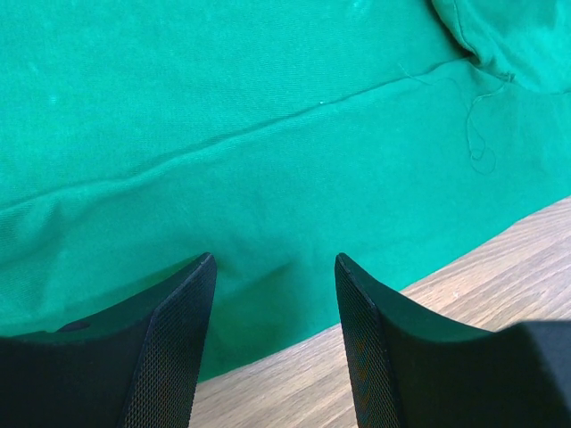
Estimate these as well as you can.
Are the gripper and the green cloth at column 274, row 137 aligned to within 1.1 centimetres? Answer yes or no.
no
